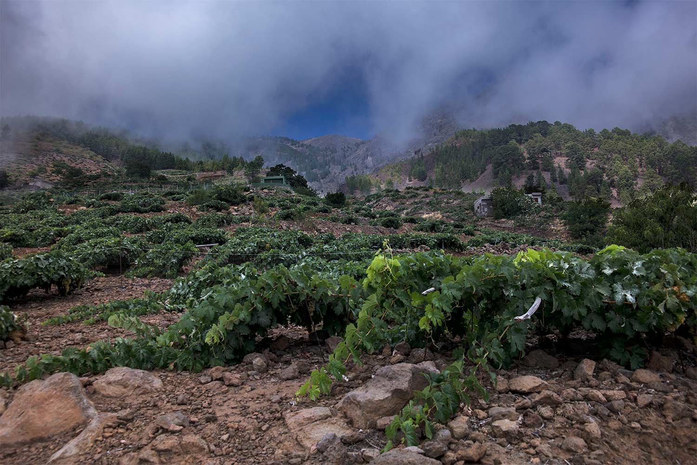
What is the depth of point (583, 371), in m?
2.579
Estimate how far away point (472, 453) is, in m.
1.834
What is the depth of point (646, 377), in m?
2.395
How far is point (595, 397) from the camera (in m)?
2.234
